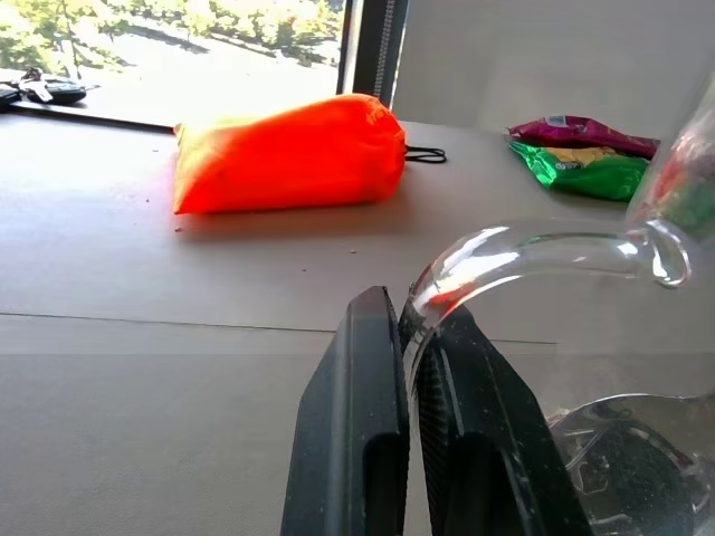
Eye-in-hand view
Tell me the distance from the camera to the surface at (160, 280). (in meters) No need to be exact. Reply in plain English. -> The depth is 0.22 m.
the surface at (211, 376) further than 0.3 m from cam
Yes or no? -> No
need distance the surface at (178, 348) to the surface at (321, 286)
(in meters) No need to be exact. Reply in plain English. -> Approximately 0.08 m.
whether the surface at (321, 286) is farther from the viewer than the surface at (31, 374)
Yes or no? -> Yes
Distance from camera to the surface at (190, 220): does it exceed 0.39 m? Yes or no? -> No
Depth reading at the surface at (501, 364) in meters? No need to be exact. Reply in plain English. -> Looks like 0.07 m.
